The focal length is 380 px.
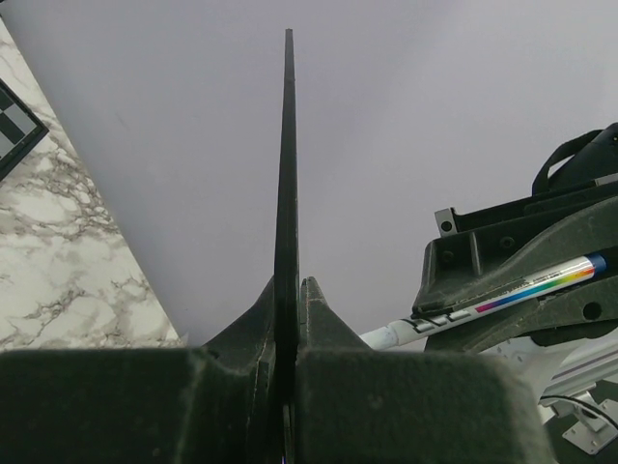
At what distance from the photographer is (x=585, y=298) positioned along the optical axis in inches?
6.38

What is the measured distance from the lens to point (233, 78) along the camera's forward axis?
654mm

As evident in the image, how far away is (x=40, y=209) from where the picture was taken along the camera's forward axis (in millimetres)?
497

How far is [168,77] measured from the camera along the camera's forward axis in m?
0.66

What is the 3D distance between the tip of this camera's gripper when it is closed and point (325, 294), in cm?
55.7

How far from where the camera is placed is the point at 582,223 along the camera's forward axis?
0.543 feet

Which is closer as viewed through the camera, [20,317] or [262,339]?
[262,339]

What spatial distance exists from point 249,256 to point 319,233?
0.443 feet

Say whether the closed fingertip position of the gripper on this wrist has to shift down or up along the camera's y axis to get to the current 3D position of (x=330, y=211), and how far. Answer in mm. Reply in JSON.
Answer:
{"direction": "up", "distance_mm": 64}

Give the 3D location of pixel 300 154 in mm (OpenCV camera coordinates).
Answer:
(-19, -144, 661)

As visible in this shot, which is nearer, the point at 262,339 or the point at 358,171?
the point at 262,339

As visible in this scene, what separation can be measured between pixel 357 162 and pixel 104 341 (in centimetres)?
47.4

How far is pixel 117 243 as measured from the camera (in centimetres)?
63.1

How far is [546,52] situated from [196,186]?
0.63 meters

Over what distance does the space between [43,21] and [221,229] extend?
47.2 cm

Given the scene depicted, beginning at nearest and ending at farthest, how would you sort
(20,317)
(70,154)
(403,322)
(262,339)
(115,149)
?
(262,339) → (403,322) → (20,317) → (70,154) → (115,149)

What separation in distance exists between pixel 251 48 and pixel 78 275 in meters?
0.45

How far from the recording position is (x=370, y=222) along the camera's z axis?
67.3 cm

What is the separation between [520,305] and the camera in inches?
5.99

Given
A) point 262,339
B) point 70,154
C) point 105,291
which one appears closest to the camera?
point 262,339

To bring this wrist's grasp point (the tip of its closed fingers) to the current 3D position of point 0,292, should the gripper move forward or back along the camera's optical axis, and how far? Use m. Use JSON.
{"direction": "forward", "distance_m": 0.245}

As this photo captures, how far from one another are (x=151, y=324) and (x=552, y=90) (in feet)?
2.52

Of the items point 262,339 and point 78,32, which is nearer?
point 262,339

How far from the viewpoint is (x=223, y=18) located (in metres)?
0.64

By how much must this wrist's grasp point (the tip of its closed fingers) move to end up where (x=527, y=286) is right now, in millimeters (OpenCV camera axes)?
(95, 2, 5)

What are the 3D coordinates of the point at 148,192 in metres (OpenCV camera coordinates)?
(-0.296, -0.079, 0.682)

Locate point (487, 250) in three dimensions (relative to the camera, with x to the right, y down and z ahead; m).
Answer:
(0.091, 0.007, 0.196)
